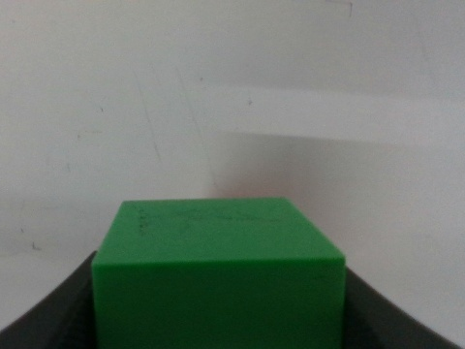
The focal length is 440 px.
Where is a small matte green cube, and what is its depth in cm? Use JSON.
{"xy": [219, 269], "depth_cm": 10.4}
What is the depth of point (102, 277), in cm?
9.8
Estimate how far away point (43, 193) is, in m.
0.242
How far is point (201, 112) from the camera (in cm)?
23.3
